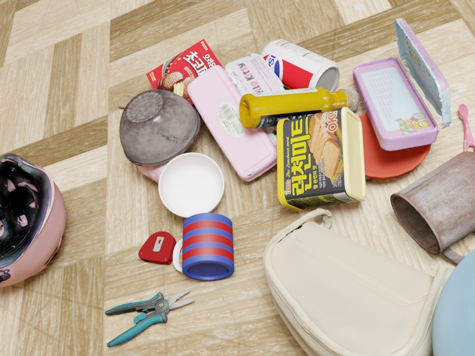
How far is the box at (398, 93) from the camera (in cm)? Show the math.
Endpoints: (394, 23), (438, 131)
Actual size ≈ 16.4 cm
Size in the image = sqrt((438 - 394)^2 + (131 - 23)^2) = 117 px
Focal length ≈ 470 px
Depth = focal length * actual size / size in the image = 470 * 16.4 / 117 = 65.9 cm
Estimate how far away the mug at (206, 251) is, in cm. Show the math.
Endpoints: (206, 212), (206, 281)
Actual size ≈ 10.2 cm
Size in the image = 281 - 212 = 69 px
Depth = focal length * actual size / size in the image = 470 * 10.2 / 69 = 69.5 cm
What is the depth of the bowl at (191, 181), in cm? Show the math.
Endpoints: (157, 185), (224, 185)
Actual size ≈ 10.8 cm
Size in the image = 224 - 157 = 67 px
Depth = focal length * actual size / size in the image = 470 * 10.8 / 67 = 75.8 cm
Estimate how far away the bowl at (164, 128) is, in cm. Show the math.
Endpoints: (119, 127), (200, 127)
Actual size ≈ 13.5 cm
Size in the image = 200 - 119 = 81 px
Depth = focal length * actual size / size in the image = 470 * 13.5 / 81 = 78.3 cm
